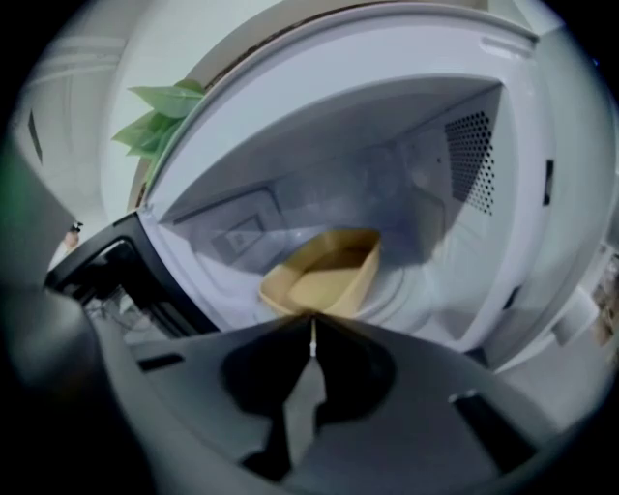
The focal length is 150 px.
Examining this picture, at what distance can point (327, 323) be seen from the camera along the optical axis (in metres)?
0.09

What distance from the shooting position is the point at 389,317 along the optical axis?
13.3cm

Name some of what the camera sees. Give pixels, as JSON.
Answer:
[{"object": "tan food container", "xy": [329, 275]}]

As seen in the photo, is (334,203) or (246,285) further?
(334,203)

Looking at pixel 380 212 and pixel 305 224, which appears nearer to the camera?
pixel 380 212

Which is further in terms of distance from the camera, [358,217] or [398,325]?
[358,217]

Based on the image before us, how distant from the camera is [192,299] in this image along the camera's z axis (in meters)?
0.15

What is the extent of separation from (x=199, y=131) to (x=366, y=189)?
0.28m

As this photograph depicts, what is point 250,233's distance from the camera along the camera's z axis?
295 mm

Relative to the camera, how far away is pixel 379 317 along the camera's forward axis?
137 millimetres

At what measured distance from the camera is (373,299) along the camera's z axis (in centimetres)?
16.1

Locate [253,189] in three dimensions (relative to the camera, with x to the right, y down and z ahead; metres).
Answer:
(-0.122, -0.114, 0.283)

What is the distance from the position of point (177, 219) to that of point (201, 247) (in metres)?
0.05

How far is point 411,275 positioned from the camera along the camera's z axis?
16.8 centimetres

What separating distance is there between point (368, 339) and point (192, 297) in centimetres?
20.8

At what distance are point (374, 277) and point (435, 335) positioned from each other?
104mm

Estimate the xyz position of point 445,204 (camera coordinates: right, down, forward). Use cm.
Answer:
(12.2, -3.6, 10.3)

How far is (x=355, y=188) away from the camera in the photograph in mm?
282
